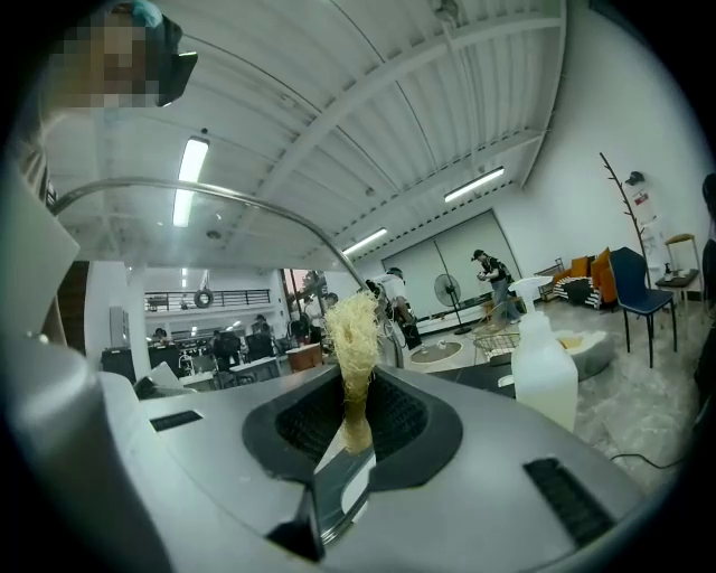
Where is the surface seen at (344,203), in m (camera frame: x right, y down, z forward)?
(-0.224, -1.386, 2.823)

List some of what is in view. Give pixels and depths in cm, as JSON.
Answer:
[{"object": "loofah scrubber", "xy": [352, 326], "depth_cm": 9.2}]

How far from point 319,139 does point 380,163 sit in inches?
42.68

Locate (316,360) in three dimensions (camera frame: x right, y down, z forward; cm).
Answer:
(-90.0, 176.1, 348.8)

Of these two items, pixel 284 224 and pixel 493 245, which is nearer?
pixel 284 224

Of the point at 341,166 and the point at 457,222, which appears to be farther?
the point at 457,222

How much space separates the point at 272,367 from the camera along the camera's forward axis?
292.7 cm

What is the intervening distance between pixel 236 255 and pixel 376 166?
3222mm

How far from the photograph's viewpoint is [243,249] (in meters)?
3.133

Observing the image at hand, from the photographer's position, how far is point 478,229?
3.750 metres

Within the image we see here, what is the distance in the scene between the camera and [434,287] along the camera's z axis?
13.318 feet

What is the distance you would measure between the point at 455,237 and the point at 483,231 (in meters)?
0.759

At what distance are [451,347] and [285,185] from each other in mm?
2930

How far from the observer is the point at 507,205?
316.2 cm

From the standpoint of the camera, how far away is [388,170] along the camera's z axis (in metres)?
2.306

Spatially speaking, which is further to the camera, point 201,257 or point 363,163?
point 201,257

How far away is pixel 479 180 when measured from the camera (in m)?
2.287

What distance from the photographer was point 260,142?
1.345 metres
